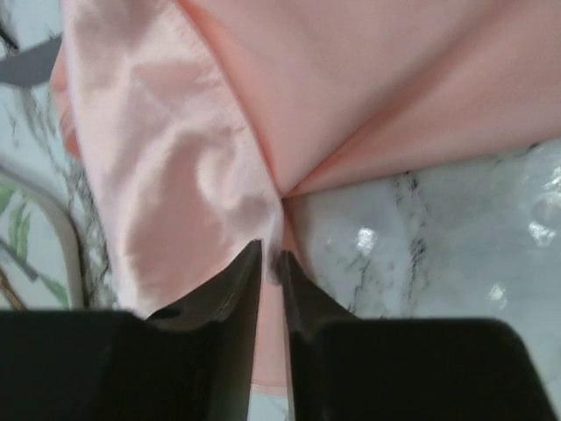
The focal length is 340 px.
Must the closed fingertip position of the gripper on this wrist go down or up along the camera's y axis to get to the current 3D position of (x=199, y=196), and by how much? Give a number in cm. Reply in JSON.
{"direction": "up", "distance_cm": 2.9}

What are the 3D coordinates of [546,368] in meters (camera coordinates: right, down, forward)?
(0.114, 0.067, 0.147)

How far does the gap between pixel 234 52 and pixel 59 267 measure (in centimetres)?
26.7

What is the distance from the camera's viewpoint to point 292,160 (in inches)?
6.12

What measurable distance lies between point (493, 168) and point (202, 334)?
0.404 ft

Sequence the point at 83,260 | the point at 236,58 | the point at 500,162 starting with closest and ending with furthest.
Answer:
1. the point at 500,162
2. the point at 236,58
3. the point at 83,260

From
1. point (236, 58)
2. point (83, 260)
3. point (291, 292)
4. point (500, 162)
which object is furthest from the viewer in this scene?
point (83, 260)

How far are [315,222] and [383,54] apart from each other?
8.2cm

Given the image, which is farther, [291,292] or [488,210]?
[488,210]

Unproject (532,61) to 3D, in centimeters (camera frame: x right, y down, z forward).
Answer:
(8.4, -5.1, 11.4)

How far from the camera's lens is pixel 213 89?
161 mm

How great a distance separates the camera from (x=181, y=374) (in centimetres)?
5.2

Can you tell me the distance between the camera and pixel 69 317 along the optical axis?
3.4 cm

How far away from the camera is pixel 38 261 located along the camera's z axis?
321 millimetres

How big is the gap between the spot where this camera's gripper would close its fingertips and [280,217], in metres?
0.026

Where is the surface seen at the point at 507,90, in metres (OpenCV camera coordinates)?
(0.079, -0.044, 0.120)

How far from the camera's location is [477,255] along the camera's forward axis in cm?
14.4

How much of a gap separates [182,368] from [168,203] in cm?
14.6

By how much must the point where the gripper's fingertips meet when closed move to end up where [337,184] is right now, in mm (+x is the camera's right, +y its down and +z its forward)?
(31, -32, 9)

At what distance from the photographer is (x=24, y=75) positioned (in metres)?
0.240

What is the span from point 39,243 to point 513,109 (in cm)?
36.1

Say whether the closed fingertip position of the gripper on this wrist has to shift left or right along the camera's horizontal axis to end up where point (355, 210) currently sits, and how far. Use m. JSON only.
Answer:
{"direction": "right", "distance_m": 0.041}

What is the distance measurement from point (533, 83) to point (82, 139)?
21.0cm

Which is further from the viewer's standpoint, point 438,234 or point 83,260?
point 83,260

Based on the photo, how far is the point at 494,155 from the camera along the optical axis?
0.128 meters

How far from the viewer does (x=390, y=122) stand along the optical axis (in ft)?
0.450

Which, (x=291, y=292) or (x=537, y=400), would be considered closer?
(x=537, y=400)
